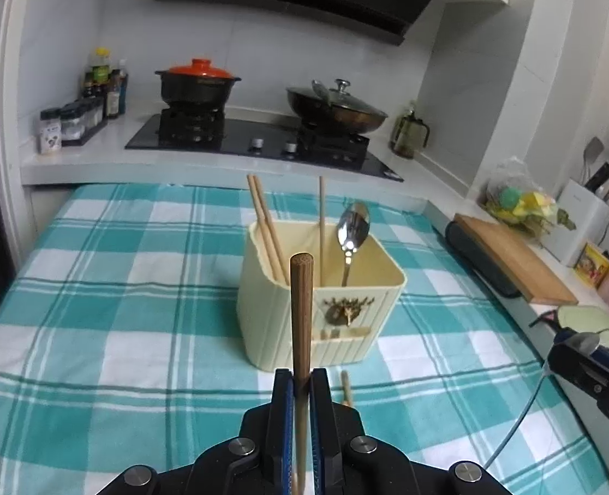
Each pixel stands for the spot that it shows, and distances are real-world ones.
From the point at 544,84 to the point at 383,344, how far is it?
3.416 ft

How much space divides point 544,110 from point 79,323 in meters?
1.331

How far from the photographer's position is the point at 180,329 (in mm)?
376

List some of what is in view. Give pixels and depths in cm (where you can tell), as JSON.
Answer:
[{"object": "dark wooden chopstick", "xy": [302, 314]}, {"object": "teal checked tablecloth", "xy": [109, 325], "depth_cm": 35.0}]

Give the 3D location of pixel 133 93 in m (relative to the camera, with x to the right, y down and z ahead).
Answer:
(-0.604, -0.580, 1.022)

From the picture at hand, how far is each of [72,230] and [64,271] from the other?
121 millimetres

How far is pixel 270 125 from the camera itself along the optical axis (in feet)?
3.783

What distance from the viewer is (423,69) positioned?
121.2 cm

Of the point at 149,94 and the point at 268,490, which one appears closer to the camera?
the point at 268,490

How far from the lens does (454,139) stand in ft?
3.509

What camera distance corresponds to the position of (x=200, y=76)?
2.534 feet

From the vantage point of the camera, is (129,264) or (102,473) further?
(129,264)

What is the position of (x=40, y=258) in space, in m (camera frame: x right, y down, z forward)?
(-0.411, 0.002, 0.409)

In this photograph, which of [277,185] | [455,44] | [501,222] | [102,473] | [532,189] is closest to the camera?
[102,473]

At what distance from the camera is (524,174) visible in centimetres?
88.9

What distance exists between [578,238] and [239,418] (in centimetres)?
102.3

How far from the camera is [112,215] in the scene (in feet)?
1.819

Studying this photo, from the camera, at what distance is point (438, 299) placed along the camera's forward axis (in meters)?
0.569
